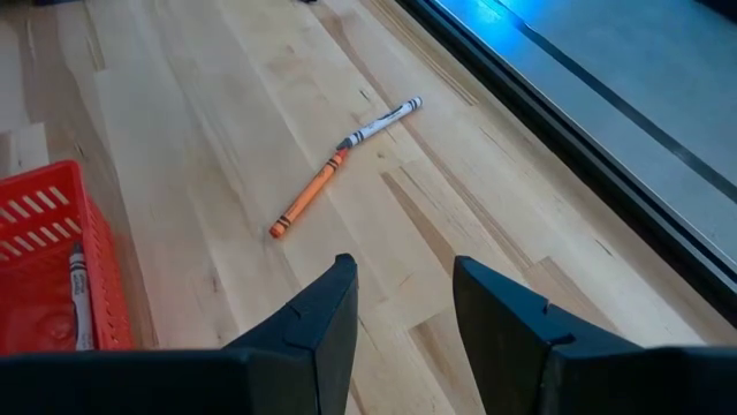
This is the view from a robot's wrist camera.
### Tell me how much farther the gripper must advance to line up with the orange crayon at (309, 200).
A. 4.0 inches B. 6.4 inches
B.

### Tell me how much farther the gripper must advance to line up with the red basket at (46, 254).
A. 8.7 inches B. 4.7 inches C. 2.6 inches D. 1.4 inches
B.

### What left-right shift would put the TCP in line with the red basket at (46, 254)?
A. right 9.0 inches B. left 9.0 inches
B.

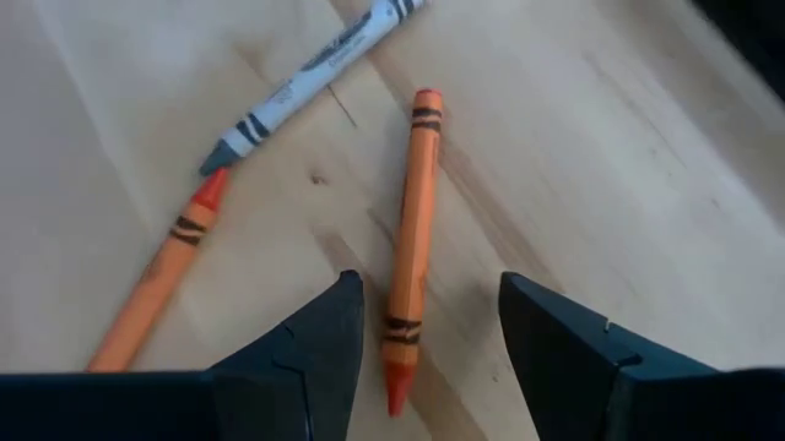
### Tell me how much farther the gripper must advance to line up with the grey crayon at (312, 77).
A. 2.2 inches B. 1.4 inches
B.

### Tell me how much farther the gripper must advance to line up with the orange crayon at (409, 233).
0.3 inches

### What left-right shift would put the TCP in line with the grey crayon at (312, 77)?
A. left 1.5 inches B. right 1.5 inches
A.

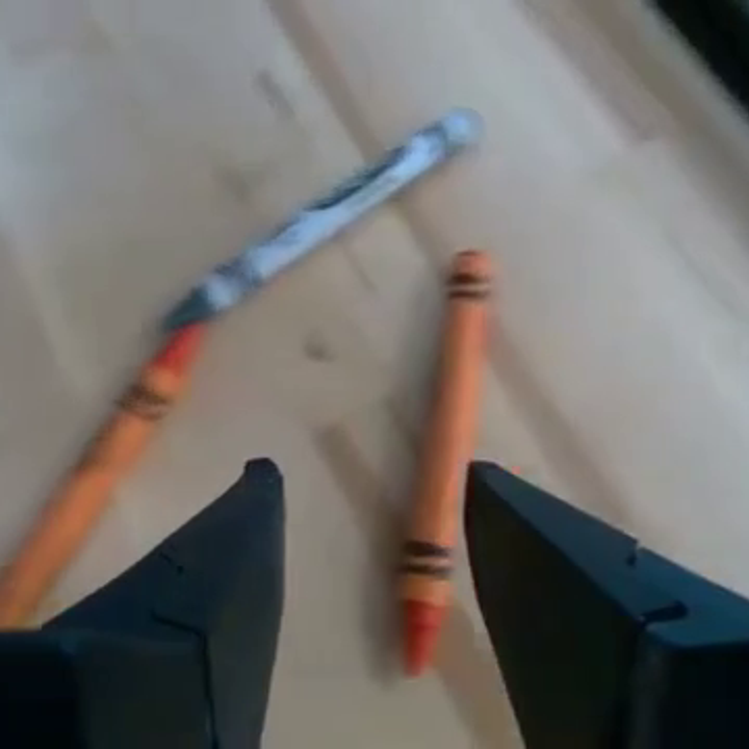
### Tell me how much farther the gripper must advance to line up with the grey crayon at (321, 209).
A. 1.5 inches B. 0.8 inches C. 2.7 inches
C.

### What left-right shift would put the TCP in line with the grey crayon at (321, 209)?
left 0.4 inches

